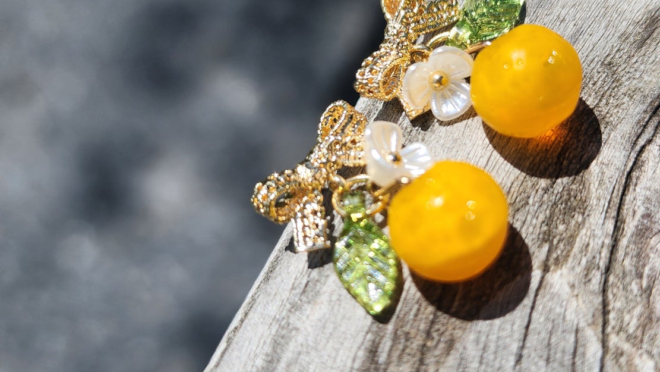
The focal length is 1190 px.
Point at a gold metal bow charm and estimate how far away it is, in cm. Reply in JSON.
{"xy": [314, 178], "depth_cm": 13.5}
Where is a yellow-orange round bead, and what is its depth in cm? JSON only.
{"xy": [449, 222], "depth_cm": 12.2}
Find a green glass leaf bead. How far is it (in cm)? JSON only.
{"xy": [366, 259], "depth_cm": 12.8}
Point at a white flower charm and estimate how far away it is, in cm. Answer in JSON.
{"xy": [439, 83], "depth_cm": 13.7}
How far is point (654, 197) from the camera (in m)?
0.13
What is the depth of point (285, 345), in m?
0.12
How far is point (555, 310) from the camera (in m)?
0.12
